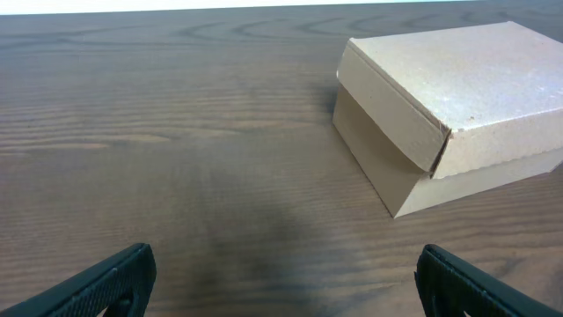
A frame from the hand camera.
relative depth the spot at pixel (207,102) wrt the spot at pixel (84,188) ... 9.0cm
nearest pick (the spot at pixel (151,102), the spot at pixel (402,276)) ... the spot at pixel (402,276)
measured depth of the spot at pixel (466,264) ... 7.7cm
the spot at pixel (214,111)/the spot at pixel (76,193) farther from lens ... the spot at pixel (214,111)
